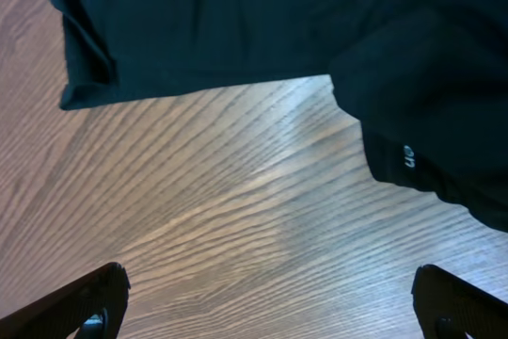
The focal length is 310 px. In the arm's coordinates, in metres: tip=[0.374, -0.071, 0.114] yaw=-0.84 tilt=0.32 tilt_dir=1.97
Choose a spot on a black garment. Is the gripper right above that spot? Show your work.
Black garment: pixel (449, 70)
Where the gripper would land: (326, 164)
Offset right in the picture ≈ 0.056 m
Offset up in the picture ≈ 0.063 m
Picture right, in the arm's axes = (cos(yaw), sin(yaw)) = (cos(-0.84), sin(-0.84)) = (0.667, -0.745)
Picture up, in the arm's axes = (-sin(yaw), cos(yaw)) = (0.745, 0.667)
Move = offset right × picture right + offset up × picture up = 0.056 × (0.667, -0.745) + 0.063 × (0.745, 0.667) = (0.084, 0.000) m
Goal = tip + move = (0.374, -0.071) + (0.084, 0.000) = (0.458, -0.071) m
Length of the move = √(0.084² + 0.000²) = 0.084 m
Lined up (within 0.02 m)? 0.084 ≥ 0.02, so no
